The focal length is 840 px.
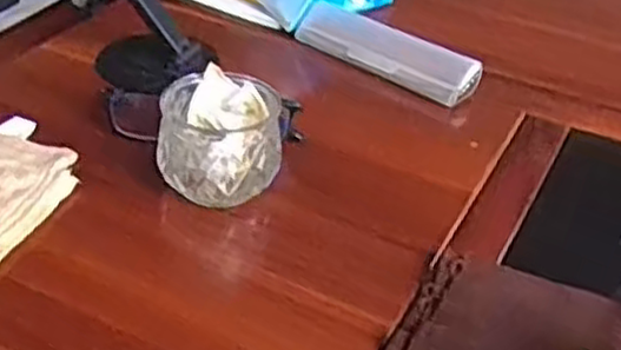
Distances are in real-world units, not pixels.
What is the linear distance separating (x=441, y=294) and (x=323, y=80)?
0.289m

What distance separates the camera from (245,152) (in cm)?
49.0

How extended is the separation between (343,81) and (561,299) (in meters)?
0.290

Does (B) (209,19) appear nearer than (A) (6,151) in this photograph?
No

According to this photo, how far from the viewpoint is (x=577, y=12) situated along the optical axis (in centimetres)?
80.4

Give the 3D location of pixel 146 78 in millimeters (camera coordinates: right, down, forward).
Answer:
(-123, -72, 631)

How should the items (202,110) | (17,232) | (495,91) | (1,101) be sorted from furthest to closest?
(495,91), (1,101), (202,110), (17,232)

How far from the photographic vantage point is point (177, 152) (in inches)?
19.24

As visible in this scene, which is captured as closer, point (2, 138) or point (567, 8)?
point (2, 138)

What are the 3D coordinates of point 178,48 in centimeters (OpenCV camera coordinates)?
(-9.9, -9.4, 63.3)

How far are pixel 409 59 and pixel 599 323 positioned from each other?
26.6 centimetres

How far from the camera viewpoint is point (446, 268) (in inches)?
18.86

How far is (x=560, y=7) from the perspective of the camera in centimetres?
80.8

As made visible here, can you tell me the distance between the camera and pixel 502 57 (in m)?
0.734

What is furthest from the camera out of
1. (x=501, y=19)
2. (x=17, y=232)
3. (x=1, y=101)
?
(x=501, y=19)

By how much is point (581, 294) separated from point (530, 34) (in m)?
0.348

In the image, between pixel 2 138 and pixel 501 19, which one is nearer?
pixel 2 138

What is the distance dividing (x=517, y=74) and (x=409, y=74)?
12.3 centimetres

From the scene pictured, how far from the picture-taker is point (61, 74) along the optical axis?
1.978ft

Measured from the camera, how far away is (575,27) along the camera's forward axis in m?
0.777

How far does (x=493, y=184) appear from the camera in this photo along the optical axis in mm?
565

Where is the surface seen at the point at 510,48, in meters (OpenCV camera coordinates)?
(0.171, -0.107, 0.743)

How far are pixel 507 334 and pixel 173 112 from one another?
0.232m
